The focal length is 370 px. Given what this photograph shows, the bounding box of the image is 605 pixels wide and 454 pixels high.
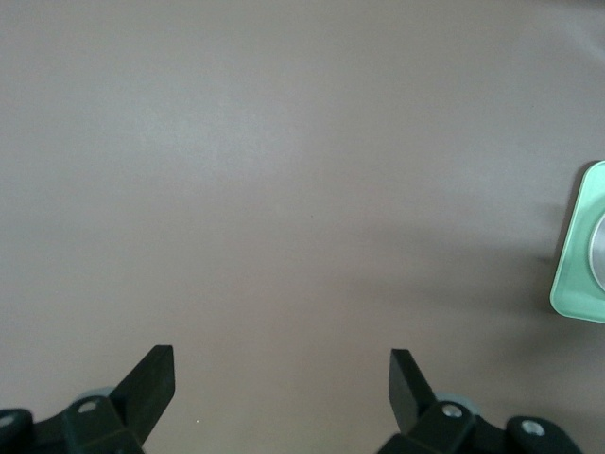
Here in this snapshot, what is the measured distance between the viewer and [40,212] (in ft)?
2.120

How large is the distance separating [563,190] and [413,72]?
317 mm

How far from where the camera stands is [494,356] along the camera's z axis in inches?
25.42

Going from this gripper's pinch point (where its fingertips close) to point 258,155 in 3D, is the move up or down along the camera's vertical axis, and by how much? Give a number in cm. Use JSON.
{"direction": "up", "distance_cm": 18.9}

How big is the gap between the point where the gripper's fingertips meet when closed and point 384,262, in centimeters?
49.0

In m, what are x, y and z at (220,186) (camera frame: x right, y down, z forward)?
(-0.145, -0.076, 0.627)

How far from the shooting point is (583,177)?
1.945ft

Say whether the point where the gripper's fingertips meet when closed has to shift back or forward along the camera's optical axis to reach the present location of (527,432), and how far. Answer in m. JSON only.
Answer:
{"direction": "back", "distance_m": 0.069}

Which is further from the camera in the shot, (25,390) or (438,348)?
(25,390)

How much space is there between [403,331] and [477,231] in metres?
0.216

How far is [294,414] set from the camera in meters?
0.678

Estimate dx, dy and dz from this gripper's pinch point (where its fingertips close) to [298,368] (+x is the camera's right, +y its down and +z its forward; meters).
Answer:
(-0.003, 0.187, 0.501)

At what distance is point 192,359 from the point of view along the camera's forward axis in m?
0.672

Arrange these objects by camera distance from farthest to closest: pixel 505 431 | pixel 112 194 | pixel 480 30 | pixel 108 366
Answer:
pixel 108 366 → pixel 112 194 → pixel 480 30 → pixel 505 431

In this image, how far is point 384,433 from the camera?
675 millimetres

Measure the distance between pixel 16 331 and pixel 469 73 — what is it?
3.026 ft

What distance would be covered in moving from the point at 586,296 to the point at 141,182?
0.787 meters

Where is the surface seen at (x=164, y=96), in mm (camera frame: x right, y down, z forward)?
(-235, -225, 610)

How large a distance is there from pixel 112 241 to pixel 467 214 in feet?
2.027

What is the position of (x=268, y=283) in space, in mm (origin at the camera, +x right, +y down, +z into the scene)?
(-64, 92, 646)

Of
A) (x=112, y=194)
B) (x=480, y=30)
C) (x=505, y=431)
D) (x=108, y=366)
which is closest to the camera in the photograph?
(x=505, y=431)

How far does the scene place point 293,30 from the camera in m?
0.588

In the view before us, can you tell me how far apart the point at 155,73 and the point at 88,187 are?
0.754ft

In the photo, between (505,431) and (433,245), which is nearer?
(505,431)

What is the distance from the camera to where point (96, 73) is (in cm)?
61.0

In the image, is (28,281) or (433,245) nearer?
(433,245)

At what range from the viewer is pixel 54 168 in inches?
24.99
